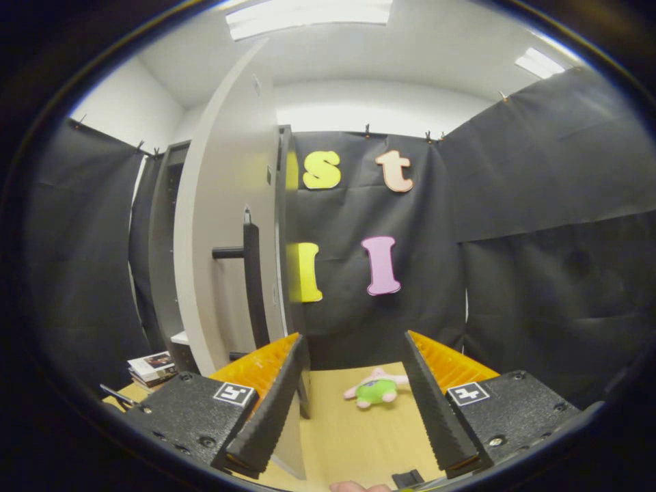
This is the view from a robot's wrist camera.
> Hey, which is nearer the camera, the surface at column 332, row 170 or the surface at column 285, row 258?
surface at column 285, row 258
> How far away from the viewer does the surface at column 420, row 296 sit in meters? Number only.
0.922
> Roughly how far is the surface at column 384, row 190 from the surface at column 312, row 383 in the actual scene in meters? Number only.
1.038
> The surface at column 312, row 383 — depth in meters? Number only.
0.734
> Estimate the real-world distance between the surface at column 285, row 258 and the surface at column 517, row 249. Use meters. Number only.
0.790
